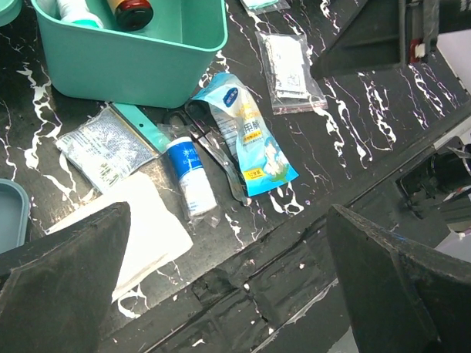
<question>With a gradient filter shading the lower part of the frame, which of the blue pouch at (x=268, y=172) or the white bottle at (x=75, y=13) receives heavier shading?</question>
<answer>the blue pouch</answer>
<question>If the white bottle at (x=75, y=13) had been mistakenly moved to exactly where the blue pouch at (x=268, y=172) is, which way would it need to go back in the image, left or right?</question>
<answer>left</answer>
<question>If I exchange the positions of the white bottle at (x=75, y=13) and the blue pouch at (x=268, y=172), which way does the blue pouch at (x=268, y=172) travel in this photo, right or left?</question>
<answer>left</answer>
